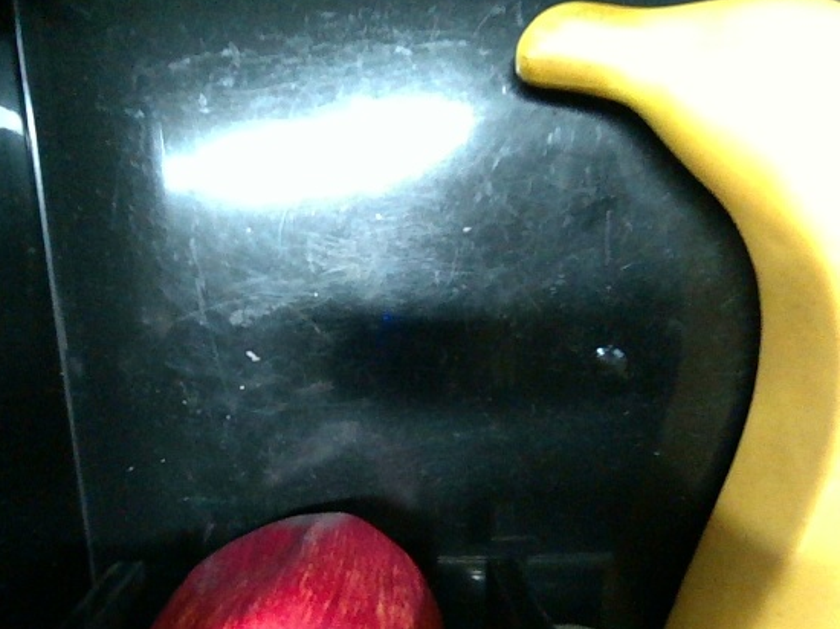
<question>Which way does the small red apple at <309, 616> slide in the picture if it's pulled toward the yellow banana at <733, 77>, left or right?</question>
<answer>right</answer>
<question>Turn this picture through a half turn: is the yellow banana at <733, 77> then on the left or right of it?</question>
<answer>left</answer>
